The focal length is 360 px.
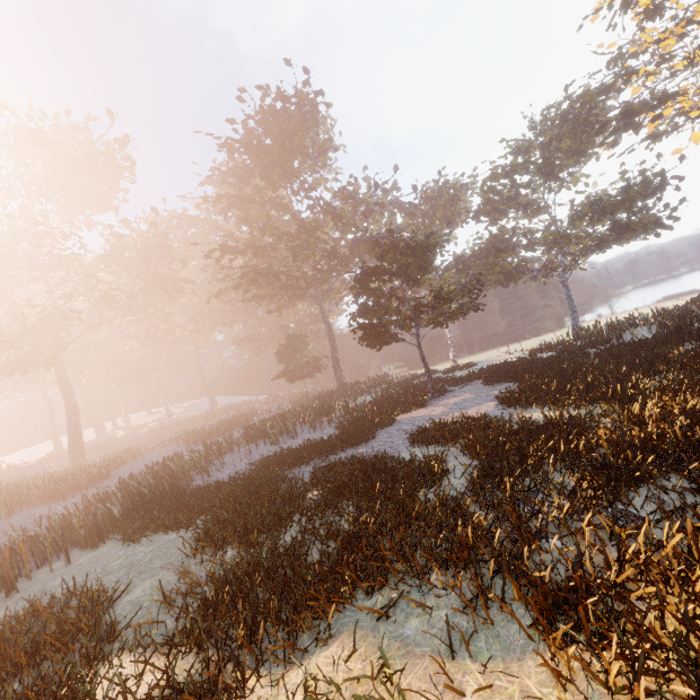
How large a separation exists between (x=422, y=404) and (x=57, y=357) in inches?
1346

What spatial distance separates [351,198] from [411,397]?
1672 centimetres

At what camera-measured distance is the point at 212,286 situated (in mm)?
47147

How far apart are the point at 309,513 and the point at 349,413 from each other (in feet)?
42.2

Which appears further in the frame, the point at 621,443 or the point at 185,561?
the point at 185,561

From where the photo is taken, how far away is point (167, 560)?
316 inches

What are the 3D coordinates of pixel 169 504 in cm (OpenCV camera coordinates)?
(-616, 528, 1231)

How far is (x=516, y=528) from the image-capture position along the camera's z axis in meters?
5.00

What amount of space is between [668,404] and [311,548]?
8102mm

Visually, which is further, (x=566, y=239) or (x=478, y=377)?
(x=566, y=239)

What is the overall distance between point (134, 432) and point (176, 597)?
5926 cm

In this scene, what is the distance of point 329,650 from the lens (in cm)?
409

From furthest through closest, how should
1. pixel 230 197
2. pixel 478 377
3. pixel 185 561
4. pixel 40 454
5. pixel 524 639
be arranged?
pixel 40 454 > pixel 230 197 > pixel 478 377 > pixel 185 561 > pixel 524 639

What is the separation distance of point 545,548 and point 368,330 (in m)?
13.3

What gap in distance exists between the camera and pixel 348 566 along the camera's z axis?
5.19 metres

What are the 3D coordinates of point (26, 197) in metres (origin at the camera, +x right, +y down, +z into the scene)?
(-30.75, -14.52, 34.49)

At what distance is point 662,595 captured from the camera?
3339 mm

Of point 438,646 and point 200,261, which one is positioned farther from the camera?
point 200,261

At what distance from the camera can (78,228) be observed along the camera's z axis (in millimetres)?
39570

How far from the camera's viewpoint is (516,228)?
109 feet

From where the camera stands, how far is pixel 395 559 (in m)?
5.48

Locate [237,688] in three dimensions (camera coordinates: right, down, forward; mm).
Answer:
(-1194, 3594, 3802)

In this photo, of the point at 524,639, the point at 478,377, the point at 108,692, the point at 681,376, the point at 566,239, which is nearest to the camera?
the point at 524,639
